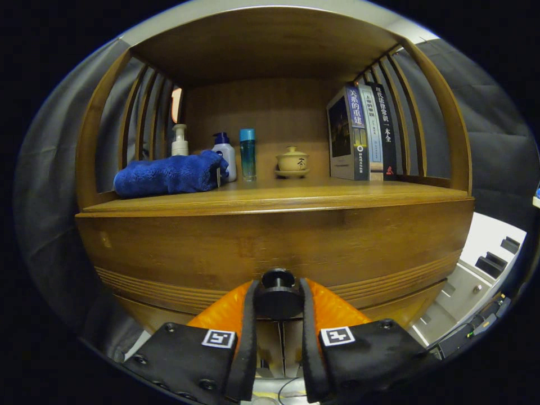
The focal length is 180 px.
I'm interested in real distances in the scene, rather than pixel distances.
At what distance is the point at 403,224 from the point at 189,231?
0.680 feet

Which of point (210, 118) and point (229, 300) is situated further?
point (210, 118)

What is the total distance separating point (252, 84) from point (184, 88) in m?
0.223

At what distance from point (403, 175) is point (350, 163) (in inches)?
4.81

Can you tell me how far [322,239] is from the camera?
151 millimetres

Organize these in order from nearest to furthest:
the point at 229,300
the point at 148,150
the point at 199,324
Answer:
1. the point at 199,324
2. the point at 229,300
3. the point at 148,150

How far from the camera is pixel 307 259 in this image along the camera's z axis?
153 mm

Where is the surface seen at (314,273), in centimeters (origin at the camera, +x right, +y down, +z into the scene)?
(4.1, 7.5, 15.5)

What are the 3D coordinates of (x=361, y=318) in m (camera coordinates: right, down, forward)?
(0.049, 0.072, 0.071)

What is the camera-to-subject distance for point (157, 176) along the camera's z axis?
222 millimetres

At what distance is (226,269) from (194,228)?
5.3 centimetres

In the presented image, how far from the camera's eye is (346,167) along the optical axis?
38.2 cm

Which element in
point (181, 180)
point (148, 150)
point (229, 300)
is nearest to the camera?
point (229, 300)

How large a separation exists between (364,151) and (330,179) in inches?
4.10

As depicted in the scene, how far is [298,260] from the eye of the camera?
6.03 inches

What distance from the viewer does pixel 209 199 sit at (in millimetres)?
169

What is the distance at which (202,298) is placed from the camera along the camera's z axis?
16.1cm

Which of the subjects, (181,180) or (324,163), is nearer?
(181,180)

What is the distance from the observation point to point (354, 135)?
0.325m

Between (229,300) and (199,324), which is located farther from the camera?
(229,300)

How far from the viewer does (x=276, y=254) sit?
0.502 ft

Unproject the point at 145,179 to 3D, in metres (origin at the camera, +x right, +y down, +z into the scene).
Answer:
(-0.179, -0.040, 0.218)

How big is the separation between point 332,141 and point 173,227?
1.518ft
